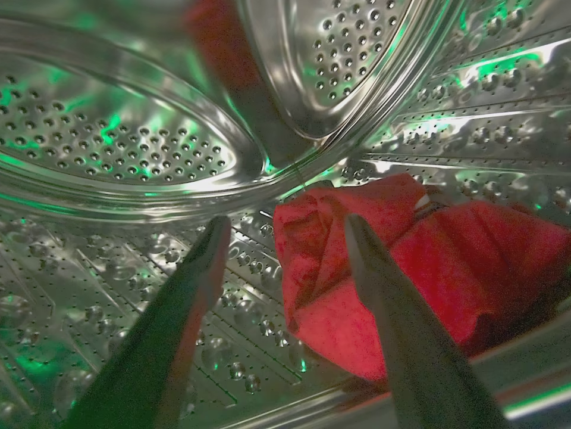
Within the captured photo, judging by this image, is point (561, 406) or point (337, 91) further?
point (337, 91)

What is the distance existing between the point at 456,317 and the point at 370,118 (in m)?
0.233

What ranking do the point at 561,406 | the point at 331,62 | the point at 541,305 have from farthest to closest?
the point at 331,62 → the point at 541,305 → the point at 561,406

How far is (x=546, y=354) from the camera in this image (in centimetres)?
11.8

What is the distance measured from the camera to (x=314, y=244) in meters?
0.214

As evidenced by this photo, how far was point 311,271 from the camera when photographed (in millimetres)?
202

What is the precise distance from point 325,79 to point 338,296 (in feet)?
0.784

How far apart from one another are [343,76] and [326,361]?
0.279 metres

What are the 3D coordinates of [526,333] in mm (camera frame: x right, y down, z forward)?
(111, 55, 129)

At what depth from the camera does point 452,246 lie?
0.168 m

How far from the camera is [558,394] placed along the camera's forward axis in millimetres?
107

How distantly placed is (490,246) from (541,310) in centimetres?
4.1

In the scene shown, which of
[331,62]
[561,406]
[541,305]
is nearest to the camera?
[561,406]

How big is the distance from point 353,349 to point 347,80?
0.272m

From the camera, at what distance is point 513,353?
5.00 inches

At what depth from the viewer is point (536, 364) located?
118mm

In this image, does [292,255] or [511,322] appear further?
[292,255]

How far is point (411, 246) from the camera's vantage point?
0.177m

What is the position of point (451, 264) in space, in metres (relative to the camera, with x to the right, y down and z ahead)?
(0.094, 0.029, 0.164)

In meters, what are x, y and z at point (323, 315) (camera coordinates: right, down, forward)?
(0.024, 0.063, 0.182)

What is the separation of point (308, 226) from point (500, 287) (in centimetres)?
12.5

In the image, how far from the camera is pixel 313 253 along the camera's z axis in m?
0.209

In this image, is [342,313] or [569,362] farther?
[342,313]
